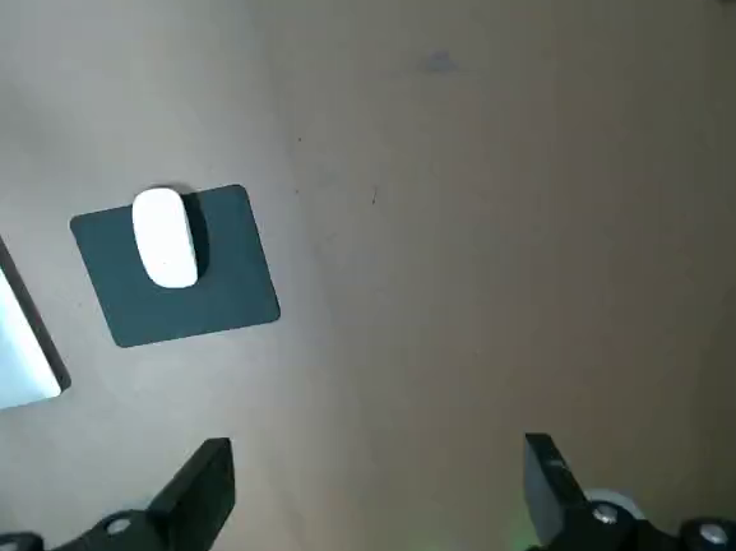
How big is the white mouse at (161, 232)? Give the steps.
True size ≈ 11.0 cm
Edge pixels: (152, 188), (174, 287)
Apparent size = √((174 - 152)² + (287 - 188)²) = 101 px
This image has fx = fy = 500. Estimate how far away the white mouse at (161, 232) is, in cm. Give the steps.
Distance = focal length × true size / apparent size = 500 × 11.0 / 101 = 54.5 cm
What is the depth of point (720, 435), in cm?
61.4
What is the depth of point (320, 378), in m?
0.603
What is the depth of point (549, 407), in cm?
60.8
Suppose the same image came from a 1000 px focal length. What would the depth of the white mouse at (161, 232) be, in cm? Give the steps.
Distance = focal length × true size / apparent size = 1000 × 11.0 / 101 = 108.9 cm
